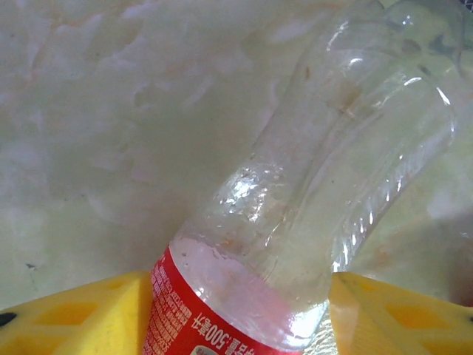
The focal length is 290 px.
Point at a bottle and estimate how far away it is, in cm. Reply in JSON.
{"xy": [240, 280], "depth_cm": 7.9}
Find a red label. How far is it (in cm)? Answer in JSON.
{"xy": [185, 327], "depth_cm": 7.4}
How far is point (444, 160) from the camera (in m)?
0.145
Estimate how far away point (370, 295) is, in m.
0.073
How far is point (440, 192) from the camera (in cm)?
14.6
